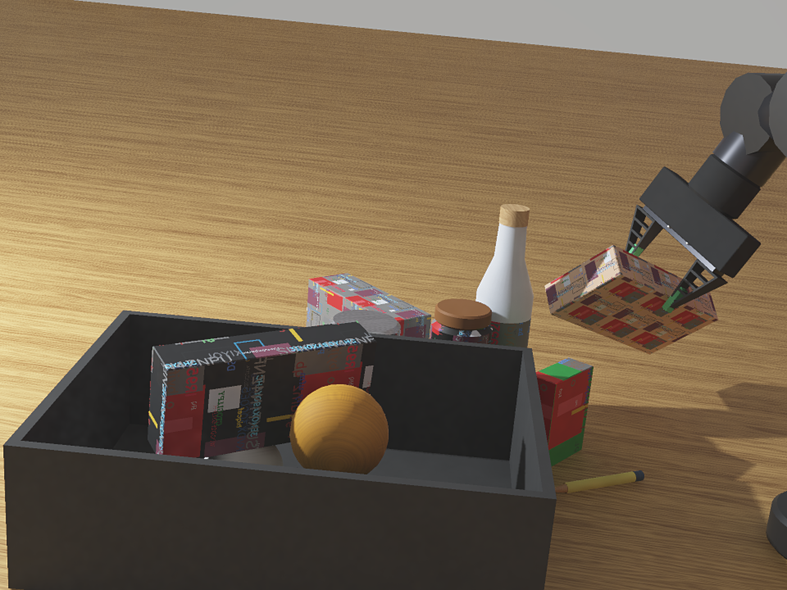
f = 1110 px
Which is the more faraway one, the box at (248, 386) or the pen at (600, 482)?

pen

the depth at the spot at pixel (150, 186), in metres? No need to be exact. Digits only.

2.07

How far does the spot at pixel (237, 373) lie from the point of view of this shot, in metres? No need to be exact. Digits only.

0.90

Can you see whether the spot at pixel (373, 555) or the spot at pixel (451, 309) is farther from the camera?

spot at pixel (451, 309)

what is distance of the spot at pixel (257, 429) to the camera
Give it in metres. No need to be exact. Digits only.

0.93

Find the real distance, not the image one, between the box at (248, 386) and the pen at (600, 482). Give it in metres. No need to be exact. Digits only.

0.37

